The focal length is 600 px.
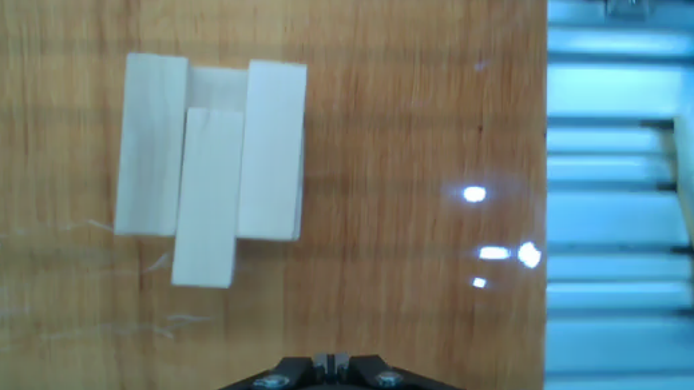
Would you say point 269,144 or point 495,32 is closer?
point 269,144

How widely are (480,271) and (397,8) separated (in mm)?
168

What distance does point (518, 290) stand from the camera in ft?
1.232

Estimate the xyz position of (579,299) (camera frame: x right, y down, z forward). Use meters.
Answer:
(0.146, 0.066, 0.382)

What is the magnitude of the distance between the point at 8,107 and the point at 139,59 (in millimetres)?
139

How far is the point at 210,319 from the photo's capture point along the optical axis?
13.99 inches

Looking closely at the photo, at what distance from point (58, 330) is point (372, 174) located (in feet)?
0.666

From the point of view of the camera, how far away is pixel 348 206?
0.363 m

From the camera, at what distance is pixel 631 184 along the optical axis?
15.11 inches

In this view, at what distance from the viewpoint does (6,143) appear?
1.122 feet

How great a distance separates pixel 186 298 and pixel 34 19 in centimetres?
18.1

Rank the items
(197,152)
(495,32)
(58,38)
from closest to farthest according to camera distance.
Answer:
(197,152) → (58,38) → (495,32)

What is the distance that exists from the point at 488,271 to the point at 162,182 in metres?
0.210

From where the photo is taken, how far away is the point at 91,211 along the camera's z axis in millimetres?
347

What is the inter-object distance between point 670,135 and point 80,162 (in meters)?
0.360

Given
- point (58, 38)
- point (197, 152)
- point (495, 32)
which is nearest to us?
point (197, 152)

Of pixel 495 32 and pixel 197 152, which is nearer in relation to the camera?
pixel 197 152

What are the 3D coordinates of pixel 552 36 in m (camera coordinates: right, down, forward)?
(0.127, -0.098, 0.376)

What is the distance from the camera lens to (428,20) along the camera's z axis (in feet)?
1.203

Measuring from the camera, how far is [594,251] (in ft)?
1.254

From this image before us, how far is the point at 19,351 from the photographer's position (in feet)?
1.129

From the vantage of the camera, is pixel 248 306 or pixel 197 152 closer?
pixel 197 152

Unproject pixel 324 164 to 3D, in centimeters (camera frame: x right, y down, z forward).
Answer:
(-1.4, -1.8, 36.2)
